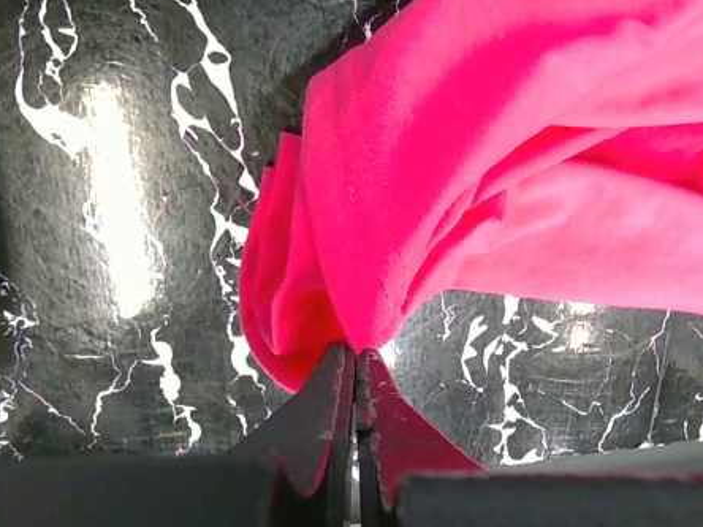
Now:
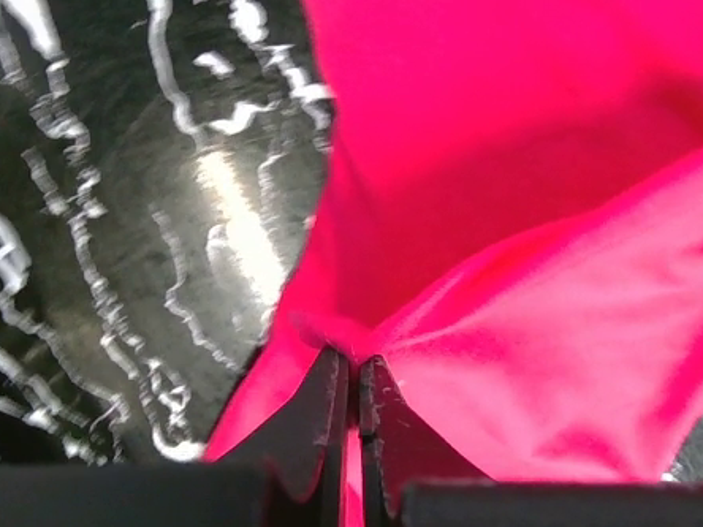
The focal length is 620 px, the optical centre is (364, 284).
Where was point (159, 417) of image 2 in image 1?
[31, 59]
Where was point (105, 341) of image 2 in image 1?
out of view
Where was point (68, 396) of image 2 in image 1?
out of view
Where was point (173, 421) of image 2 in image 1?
[47, 72]
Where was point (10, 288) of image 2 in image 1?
out of view
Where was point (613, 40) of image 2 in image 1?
out of view
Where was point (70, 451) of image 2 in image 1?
out of view
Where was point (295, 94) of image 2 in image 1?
out of view
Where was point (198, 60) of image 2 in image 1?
out of view
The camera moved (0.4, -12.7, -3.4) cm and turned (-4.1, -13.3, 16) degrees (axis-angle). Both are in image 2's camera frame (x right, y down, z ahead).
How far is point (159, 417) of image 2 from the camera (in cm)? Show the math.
Same point in image 1: (31, 59)
Lens distortion: small
Corrected for the turn = (31, 59) rotated by (4.1, 13.3, -16) degrees = (143, 108)
Parallax in y = 108 − 417 = -309 px
Pixels from centre = 108 − 284 = -176 px
Depth = (focal length × move down − pixels from centre × move ahead) / parallax = (620 × (-12.7) − (-176) × (-3.4)) / (-309) = (-7874 − 598.4) / (-309) = -8472.4 / (-309) = 27.4 cm
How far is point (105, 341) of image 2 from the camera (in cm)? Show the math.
Same point in image 1: out of view, so can't triangulate
Depth by eye ≈ 25.8 cm
